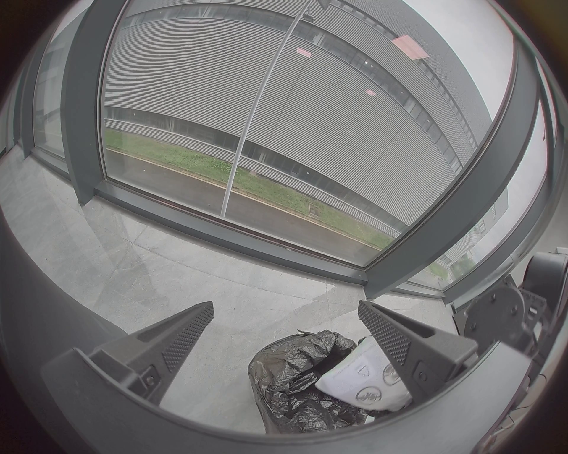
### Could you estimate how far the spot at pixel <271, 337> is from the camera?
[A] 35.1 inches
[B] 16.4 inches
B

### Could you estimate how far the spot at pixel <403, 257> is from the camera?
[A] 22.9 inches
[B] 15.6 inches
A

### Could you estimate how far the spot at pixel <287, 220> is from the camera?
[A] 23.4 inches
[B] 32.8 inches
A

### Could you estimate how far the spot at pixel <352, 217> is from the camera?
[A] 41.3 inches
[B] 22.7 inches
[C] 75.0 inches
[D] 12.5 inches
B

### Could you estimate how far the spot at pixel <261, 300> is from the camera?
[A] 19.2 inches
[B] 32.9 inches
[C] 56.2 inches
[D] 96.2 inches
A

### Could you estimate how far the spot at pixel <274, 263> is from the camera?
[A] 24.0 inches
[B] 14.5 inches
A

